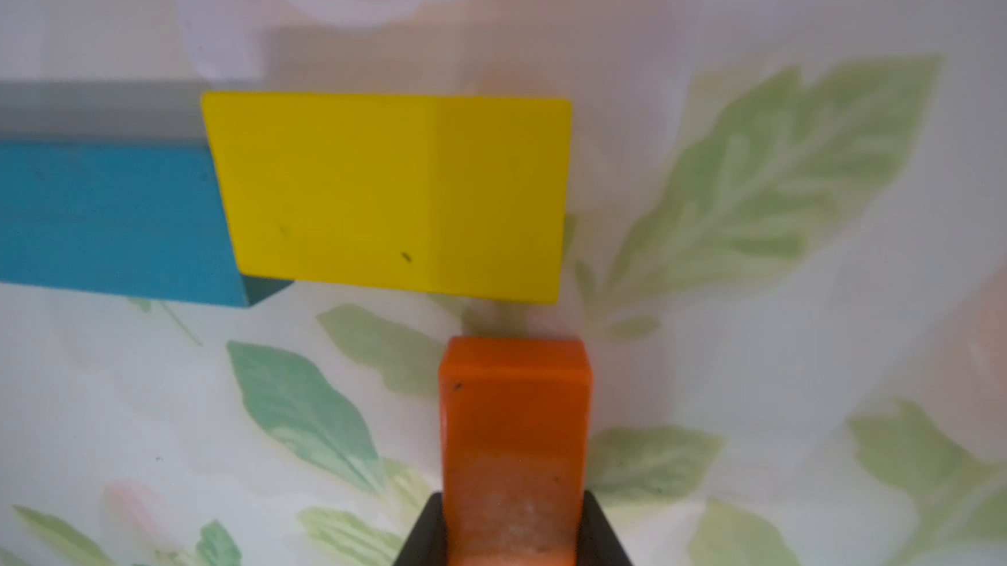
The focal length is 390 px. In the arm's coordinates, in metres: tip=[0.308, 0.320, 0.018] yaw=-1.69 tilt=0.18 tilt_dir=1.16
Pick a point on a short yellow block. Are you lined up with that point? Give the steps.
Short yellow block: at (392, 196)
Going straight down, the gripper lands at: (514, 497)
Gap right in the picture ≈ -0.019 m
Gap up in the picture ≈ 0.070 m
Picture right, in the arm's axes = (cos(yaw), sin(yaw)) = (cos(-1.69), sin(-1.69)) = (-0.119, -0.993)
Picture up, in the arm's axes = (-sin(yaw), cos(yaw)) = (0.993, -0.119)
Move = gap right × picture right + gap up × picture up = -0.019 × (-0.119, -0.993) + 0.070 × (0.993, -0.119) = (0.072, 0.011) m
Target = tip + move = (0.308, 0.320) + (0.072, 0.011) = (0.380, 0.331) m
Length of the move = √(0.072² + 0.011²) = 0.073 m
Lined up (within 0.02 m)? 0.073 ≥ 0.02, so no
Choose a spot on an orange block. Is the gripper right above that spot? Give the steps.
Orange block: at (514, 432)
Going straight down, the gripper lands at: (514, 497)
Gap right in the picture ≈ 0.002 m
Gap up in the picture ≈ 0.029 m
Picture right, in the arm's axes = (cos(yaw), sin(yaw)) = (cos(-1.69), sin(-1.69)) = (-0.119, -0.993)
Picture up, in the arm's axes = (-sin(yaw), cos(yaw)) = (0.993, -0.119)
Move = gap right × picture right + gap up × picture up = 0.002 × (-0.119, -0.993) + 0.029 × (0.993, -0.119) = (0.029, -0.005) m
Target = tip + move = (0.308, 0.320) + (0.029, -0.005) = (0.337, 0.315) m
Length of the move = √(0.029² + (-0.005)²) = 0.029 m
Lined up (within 0.02 m)? 0.029 ≥ 0.02, so no
